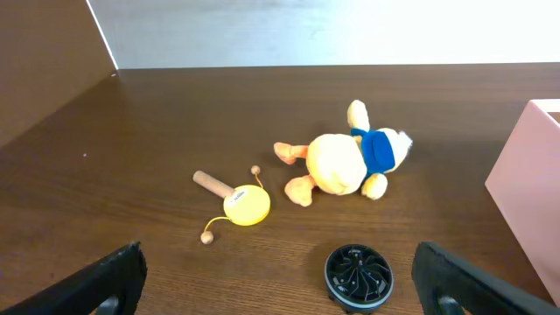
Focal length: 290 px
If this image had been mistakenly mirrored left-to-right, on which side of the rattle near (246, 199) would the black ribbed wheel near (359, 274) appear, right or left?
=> left
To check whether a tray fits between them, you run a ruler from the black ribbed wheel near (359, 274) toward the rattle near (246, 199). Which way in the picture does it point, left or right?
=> left
